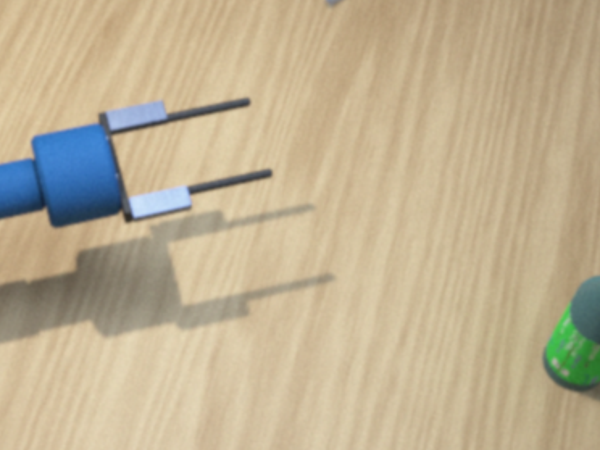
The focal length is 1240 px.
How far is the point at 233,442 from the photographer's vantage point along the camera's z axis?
3.358 feet

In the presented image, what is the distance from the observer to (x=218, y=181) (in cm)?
99.3

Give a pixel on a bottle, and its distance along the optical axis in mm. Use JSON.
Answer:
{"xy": [595, 328], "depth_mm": 983}

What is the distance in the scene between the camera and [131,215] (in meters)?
0.973

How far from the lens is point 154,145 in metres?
1.175

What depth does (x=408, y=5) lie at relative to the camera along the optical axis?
1292mm

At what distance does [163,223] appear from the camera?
1.131 m

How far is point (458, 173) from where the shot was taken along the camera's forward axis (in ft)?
3.889

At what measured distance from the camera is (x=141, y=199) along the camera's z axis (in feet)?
3.208
